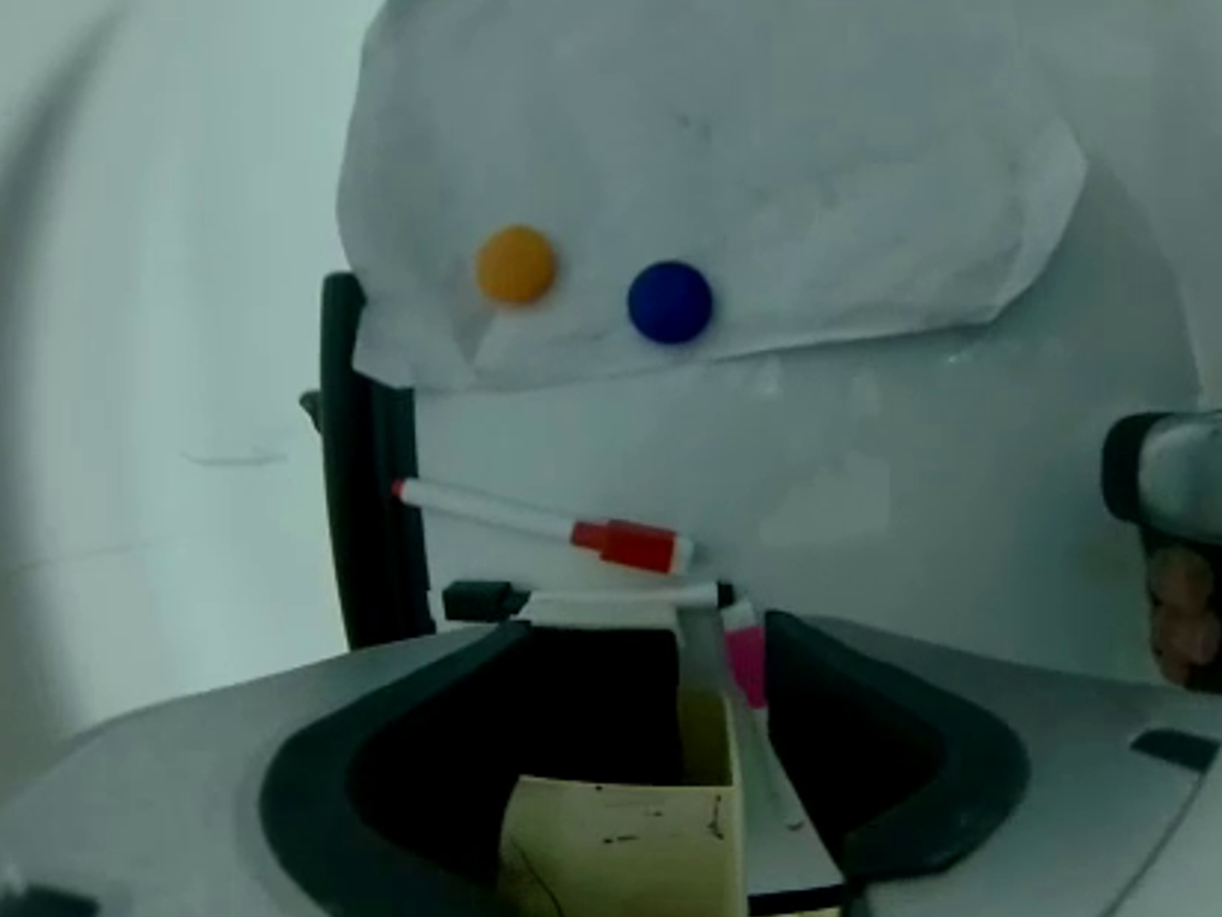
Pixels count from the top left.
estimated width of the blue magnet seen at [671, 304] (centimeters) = 3.0
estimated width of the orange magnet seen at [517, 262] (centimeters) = 3.1
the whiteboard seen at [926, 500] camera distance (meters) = 0.150
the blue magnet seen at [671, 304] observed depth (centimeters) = 15.0
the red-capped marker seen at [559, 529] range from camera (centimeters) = 16.1
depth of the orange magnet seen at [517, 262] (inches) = 6.2
